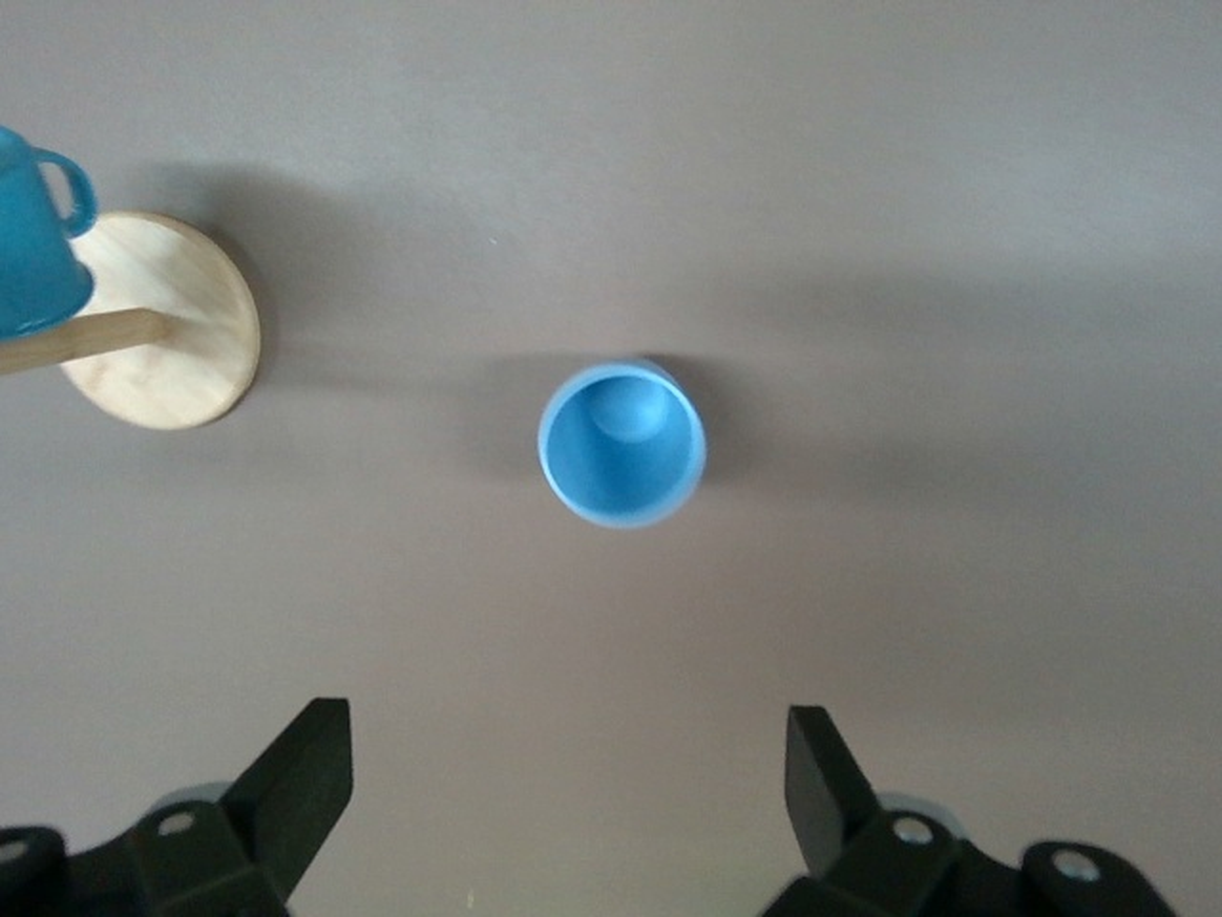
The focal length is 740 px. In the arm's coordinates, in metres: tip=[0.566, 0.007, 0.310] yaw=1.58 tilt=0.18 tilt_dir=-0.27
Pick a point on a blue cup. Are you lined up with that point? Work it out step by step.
Blue cup: at (621, 430)
Going straight down, the gripper lands at: (623, 442)
Offset right in the picture ≈ -0.001 m
Offset up in the picture ≈ 0.007 m
Picture right, in the arm's axes = (cos(yaw), sin(yaw)) = (cos(1.58), sin(1.58)) = (-0.009, 1.000)
Picture up, in the arm's axes = (-sin(yaw), cos(yaw)) = (-1.000, -0.009)
Move = offset right × picture right + offset up × picture up = -0.001 × (-0.009, 1.000) + 0.007 × (-1.000, -0.009) = (-0.007, -0.001) m
Goal = tip + move = (0.566, 0.007) + (-0.007, -0.001) = (0.559, 0.006) m
Distance to move = √((-0.007)² + (-0.001)²) = 0.007 m
Lined up (within 0.02 m)? 0.007 < 0.02, so yes
